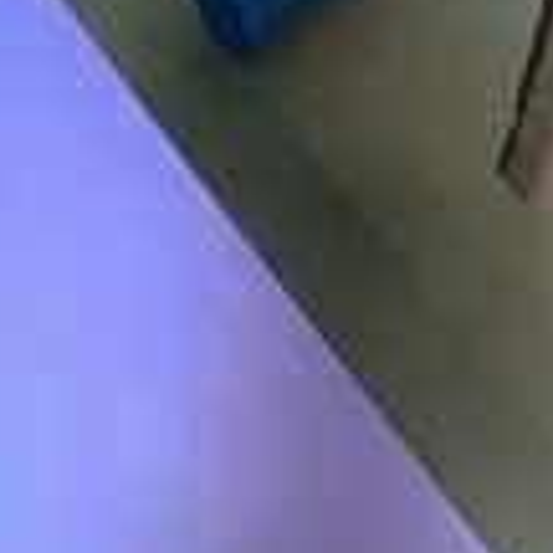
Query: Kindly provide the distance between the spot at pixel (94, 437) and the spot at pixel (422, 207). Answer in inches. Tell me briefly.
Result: I'd say 3.4 inches.
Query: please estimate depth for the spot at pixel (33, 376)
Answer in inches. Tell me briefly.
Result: Approximately 3.5 inches.
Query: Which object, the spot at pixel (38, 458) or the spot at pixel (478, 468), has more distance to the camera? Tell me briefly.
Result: The spot at pixel (478, 468), by depth.
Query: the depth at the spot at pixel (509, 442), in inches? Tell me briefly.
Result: It's roughly 5.5 inches from the lens.
